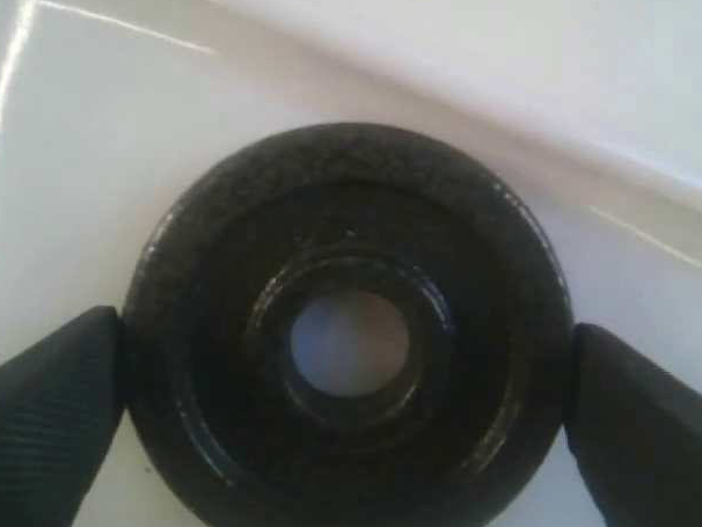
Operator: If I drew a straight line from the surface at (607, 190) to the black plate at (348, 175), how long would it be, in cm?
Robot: 5.5 centimetres.
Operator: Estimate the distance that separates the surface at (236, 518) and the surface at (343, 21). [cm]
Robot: 9.5 centimetres.
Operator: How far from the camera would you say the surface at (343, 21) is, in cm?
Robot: 11.2 centimetres.
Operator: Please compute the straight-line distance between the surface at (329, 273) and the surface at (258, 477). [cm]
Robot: 3.9 centimetres.
